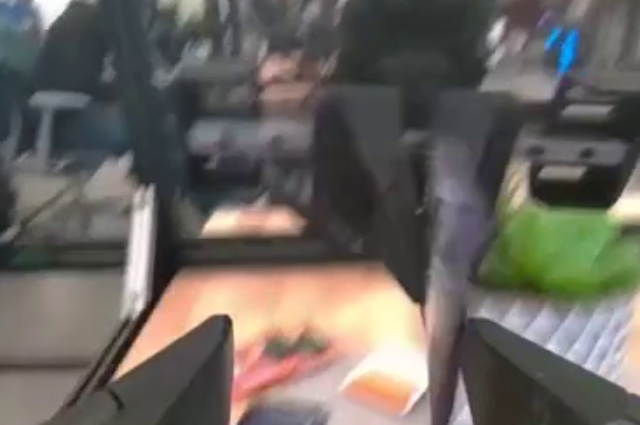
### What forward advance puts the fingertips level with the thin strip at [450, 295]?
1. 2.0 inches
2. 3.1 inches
1

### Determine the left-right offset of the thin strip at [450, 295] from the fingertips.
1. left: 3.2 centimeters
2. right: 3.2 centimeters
2

